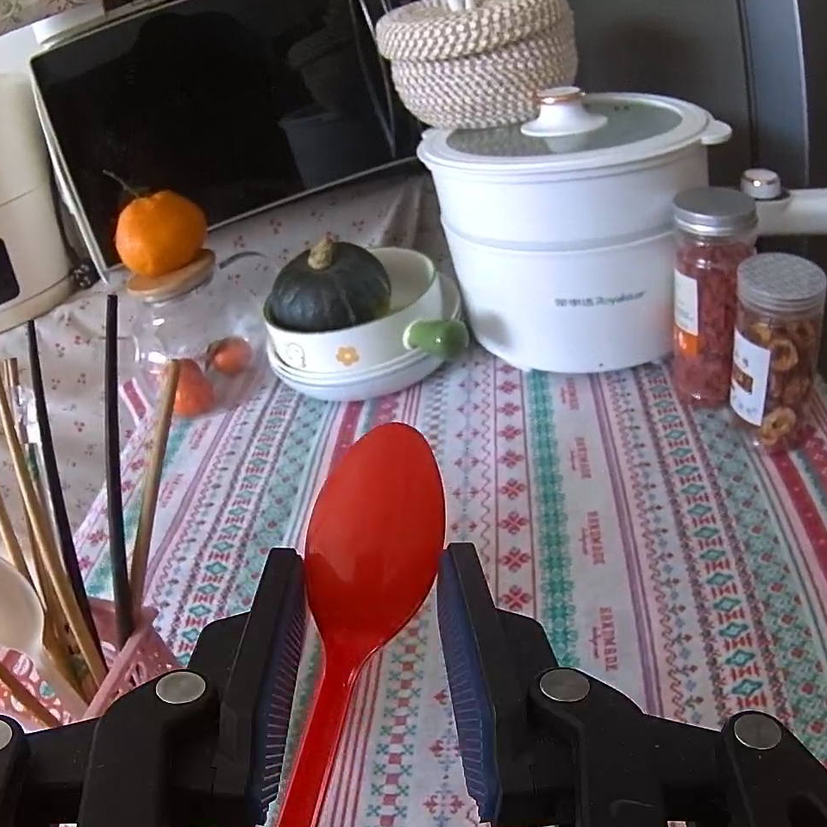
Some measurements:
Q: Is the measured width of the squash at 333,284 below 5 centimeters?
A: No
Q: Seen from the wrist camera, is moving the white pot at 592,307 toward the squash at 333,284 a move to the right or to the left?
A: left
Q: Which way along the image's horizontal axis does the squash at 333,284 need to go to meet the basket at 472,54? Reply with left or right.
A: right
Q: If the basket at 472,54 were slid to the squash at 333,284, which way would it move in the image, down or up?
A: down
